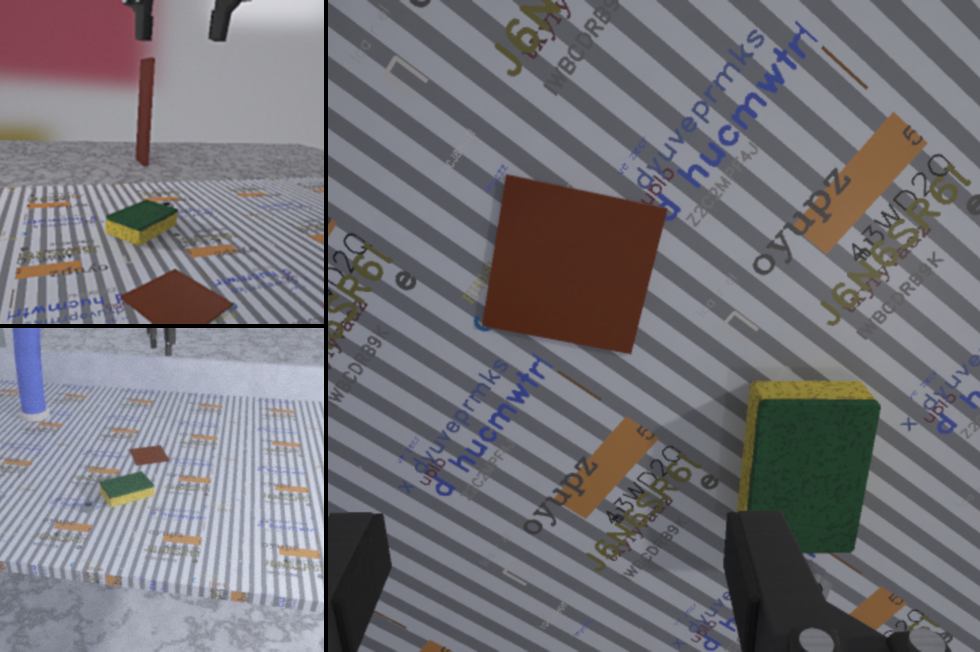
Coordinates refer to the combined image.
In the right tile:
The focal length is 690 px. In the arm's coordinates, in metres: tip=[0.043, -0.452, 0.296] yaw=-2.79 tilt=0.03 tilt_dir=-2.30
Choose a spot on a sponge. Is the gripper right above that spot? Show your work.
Sponge: at (809, 458)
Where the gripper would land: (579, 214)
Error right in the image ≈ 0.131 m
Error up in the image ≈ -0.139 m
Image right, in the arm's axes = (cos(yaw), sin(yaw)) = (cos(-2.79), sin(-2.79)) = (-0.939, -0.344)
Image up, in the arm's axes = (-sin(yaw), cos(yaw)) = (0.344, -0.939)
Move = error right × image right + error up × image up = 0.131 × (-0.939, -0.344) + (-0.139) × (0.344, -0.939) = (-0.171, 0.085) m
New position = tip + move = (0.043, -0.452) + (-0.171, 0.085) = (-0.128, -0.367) m
Length of the move = √((-0.171)² + 0.085²) = 0.191 m
Lined up (within 0.02 m)? 0.191 ≥ 0.02, so no
